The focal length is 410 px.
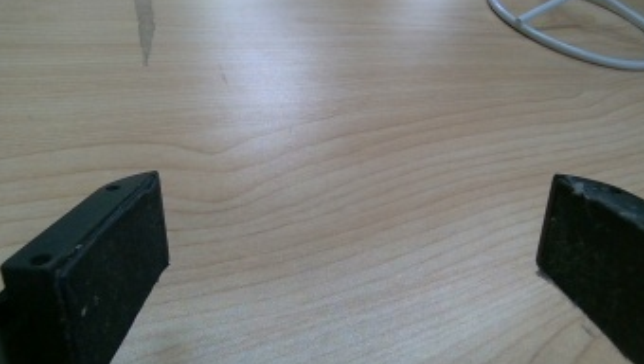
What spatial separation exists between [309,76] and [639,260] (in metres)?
0.165

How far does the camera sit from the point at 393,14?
0.277 metres

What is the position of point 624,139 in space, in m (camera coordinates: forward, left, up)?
(0.219, -0.159, 0.022)

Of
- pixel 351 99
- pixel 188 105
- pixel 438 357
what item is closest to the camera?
pixel 438 357

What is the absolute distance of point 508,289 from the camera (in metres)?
0.142

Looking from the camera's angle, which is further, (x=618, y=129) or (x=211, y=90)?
(x=618, y=129)

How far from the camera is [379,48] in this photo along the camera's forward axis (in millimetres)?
242

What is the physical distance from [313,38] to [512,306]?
0.563 ft

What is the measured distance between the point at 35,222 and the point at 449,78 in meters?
0.206

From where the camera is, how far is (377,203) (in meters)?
0.159

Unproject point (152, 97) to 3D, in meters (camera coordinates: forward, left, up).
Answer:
(0.179, 0.075, 0.037)

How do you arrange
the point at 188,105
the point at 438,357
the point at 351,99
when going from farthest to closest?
the point at 351,99 → the point at 188,105 → the point at 438,357

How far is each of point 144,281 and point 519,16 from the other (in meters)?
0.305

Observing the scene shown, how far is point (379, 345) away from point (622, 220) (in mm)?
72

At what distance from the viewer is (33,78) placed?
17.4 centimetres

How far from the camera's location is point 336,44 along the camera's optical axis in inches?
9.28

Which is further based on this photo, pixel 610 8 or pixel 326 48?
pixel 610 8

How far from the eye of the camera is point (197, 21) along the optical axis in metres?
0.229

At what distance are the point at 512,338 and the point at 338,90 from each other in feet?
0.434

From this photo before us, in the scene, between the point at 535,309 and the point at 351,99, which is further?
the point at 351,99

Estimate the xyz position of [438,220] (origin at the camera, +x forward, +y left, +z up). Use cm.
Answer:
(15.8, -4.4, -1.5)

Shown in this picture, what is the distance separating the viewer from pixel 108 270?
71mm

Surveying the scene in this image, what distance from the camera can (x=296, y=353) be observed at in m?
0.115
